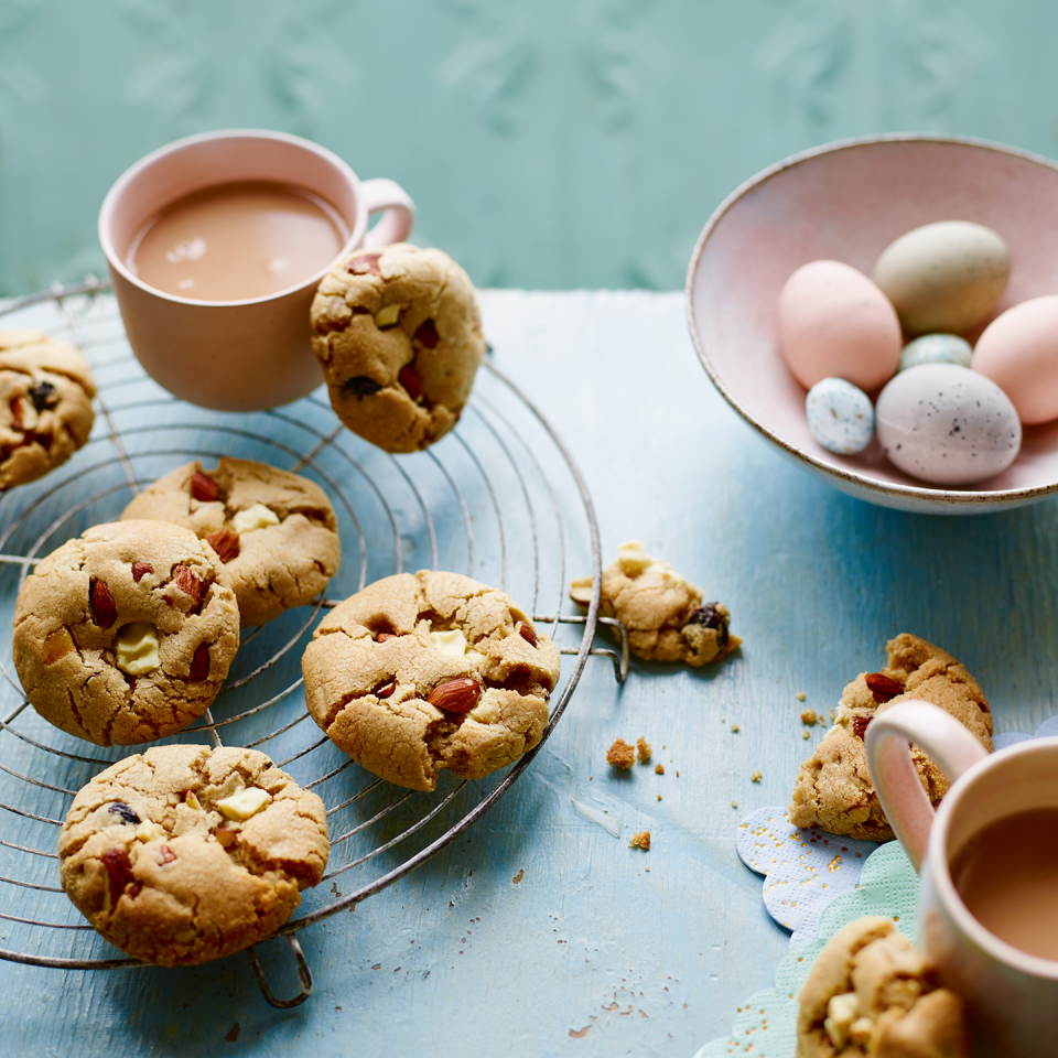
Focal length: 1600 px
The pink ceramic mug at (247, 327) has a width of 8 cm.
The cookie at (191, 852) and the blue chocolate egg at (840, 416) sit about 27 cm from each other.
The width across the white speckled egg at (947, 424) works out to 4 cm.
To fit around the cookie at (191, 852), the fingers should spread 8 cm.
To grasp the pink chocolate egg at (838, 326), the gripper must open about 4 cm.
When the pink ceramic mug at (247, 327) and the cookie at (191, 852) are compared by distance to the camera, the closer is the cookie.
